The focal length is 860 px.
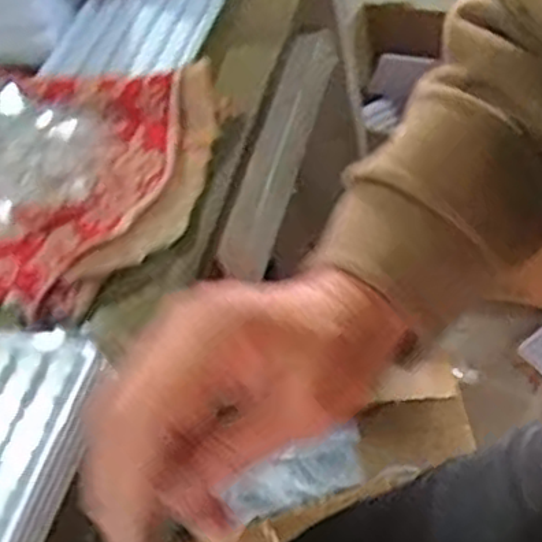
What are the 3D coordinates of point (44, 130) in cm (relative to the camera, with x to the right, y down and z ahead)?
(-13.1, -8.3, 54.1)

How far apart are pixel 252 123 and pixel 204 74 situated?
4.1cm

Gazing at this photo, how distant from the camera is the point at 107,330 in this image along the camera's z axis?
0.456 metres

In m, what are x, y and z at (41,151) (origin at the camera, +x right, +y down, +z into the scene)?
(-0.130, -0.069, 0.530)

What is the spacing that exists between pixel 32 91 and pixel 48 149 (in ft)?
0.154

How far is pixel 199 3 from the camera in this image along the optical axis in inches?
23.81

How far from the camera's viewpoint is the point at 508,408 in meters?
1.185

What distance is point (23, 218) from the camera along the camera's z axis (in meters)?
0.496

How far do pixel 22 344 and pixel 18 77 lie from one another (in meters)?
0.203

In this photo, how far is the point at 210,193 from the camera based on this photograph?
0.498 meters

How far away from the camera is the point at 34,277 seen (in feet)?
1.543

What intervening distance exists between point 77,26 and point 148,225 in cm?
19.6

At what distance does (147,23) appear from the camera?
598 millimetres

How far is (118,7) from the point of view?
621 mm

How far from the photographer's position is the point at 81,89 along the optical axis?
545 millimetres

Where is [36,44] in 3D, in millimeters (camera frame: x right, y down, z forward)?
(-147, -146, 589)

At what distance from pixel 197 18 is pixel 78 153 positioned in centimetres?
13.7
